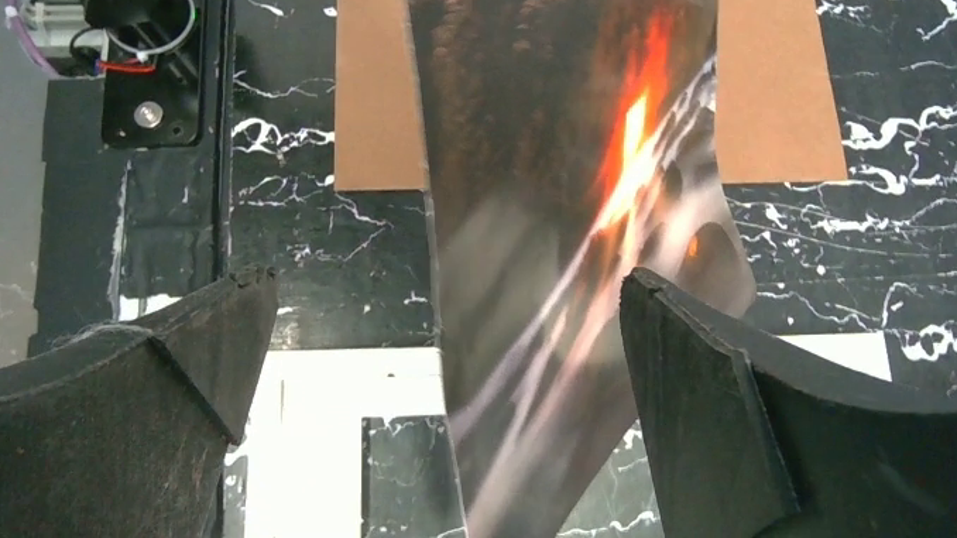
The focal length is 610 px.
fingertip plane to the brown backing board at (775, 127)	0.279 m
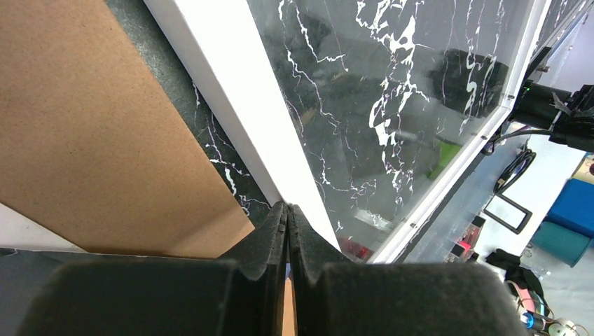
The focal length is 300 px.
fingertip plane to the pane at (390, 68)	0.098 m
